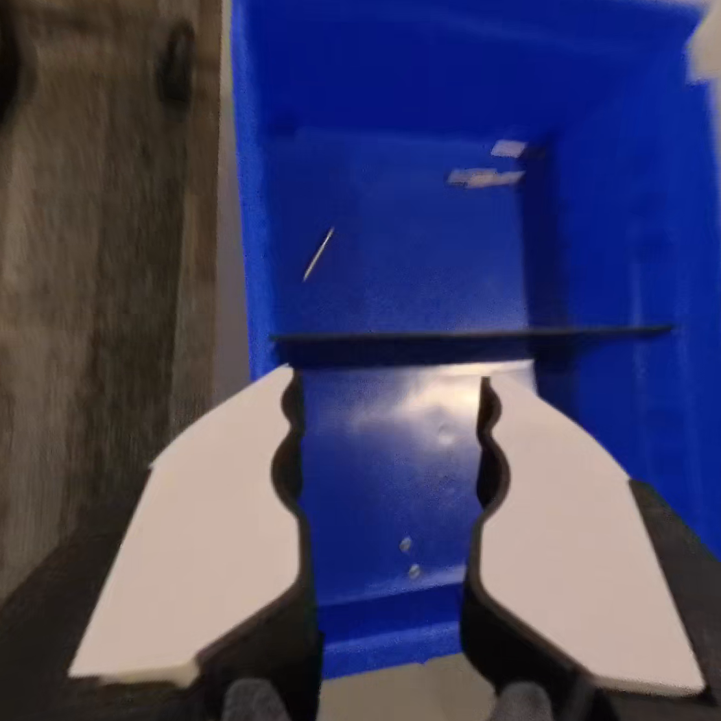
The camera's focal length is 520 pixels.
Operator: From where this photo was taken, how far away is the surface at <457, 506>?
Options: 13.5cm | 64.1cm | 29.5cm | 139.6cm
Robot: 29.5cm
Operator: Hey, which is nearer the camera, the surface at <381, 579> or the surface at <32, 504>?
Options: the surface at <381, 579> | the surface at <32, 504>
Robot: the surface at <381, 579>
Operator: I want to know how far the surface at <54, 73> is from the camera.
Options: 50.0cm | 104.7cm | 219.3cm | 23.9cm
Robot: 104.7cm
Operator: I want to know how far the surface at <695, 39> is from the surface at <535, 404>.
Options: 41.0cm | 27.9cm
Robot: 41.0cm
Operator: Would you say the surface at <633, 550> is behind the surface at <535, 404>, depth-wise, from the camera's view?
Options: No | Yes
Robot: No
